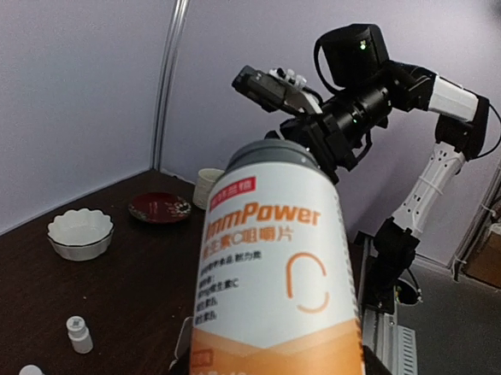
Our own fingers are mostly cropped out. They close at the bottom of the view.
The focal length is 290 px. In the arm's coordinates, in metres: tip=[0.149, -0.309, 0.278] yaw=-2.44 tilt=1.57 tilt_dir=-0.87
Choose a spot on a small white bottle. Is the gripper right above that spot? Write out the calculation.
Small white bottle: pixel (78, 332)
Where the gripper would land: (278, 363)
Error right in the picture ≈ -0.204 m
Error up in the picture ≈ 0.129 m
Picture right, in the arm's axes = (cos(yaw), sin(yaw)) = (cos(-2.44), sin(-2.44)) = (-0.764, -0.645)
Picture up, in the arm's axes = (-sin(yaw), cos(yaw)) = (0.645, -0.764)
Move = error right * picture right + error up * picture up = -0.204 * (-0.764, -0.645) + 0.129 * (0.645, -0.764) = (0.239, 0.033) m
Goal = tip + move = (0.149, -0.309) + (0.239, 0.033) = (0.388, -0.276) m
Distance to move = sqrt(0.239^2 + 0.033^2) = 0.241 m
Lined up (within 0.02 m)? 0.241 >= 0.02, so no
